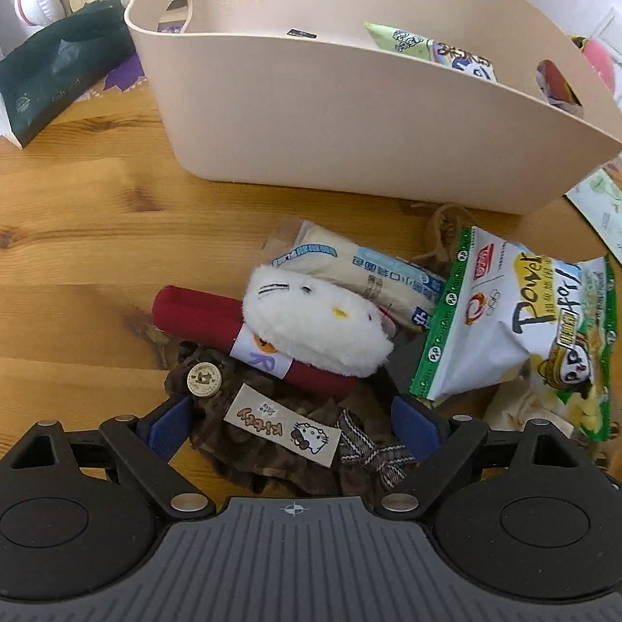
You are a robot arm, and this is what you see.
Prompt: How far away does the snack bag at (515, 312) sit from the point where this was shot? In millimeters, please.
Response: 131 millimeters

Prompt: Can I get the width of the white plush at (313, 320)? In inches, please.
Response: 1.4 inches

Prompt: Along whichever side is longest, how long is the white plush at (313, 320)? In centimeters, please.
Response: 7.0 centimeters

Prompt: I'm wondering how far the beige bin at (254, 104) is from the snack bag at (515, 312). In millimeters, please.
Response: 143 millimeters

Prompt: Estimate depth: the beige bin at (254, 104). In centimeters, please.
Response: 13.6 centimeters

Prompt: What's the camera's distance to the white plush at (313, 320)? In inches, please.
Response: 5.7 inches

